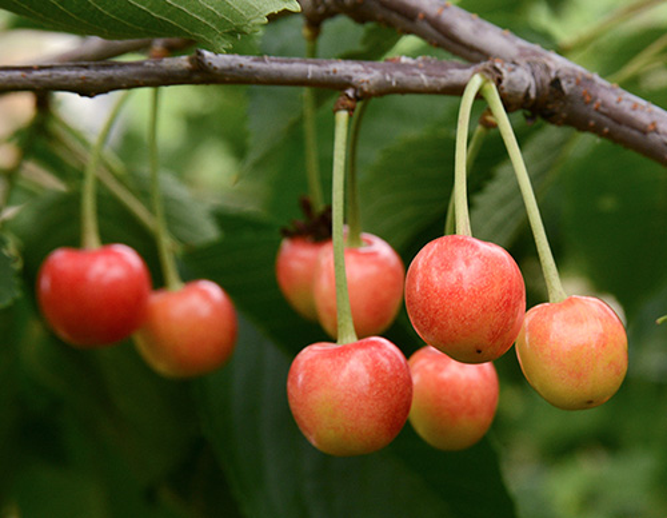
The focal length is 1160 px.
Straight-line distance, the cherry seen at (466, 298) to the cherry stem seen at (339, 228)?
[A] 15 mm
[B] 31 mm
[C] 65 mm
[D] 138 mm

B

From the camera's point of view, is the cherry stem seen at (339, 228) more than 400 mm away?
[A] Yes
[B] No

B

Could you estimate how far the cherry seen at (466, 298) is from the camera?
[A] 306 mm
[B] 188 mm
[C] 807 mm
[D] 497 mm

B

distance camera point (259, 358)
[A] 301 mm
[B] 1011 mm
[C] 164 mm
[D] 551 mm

A

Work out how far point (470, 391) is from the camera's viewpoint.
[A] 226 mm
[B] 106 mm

A

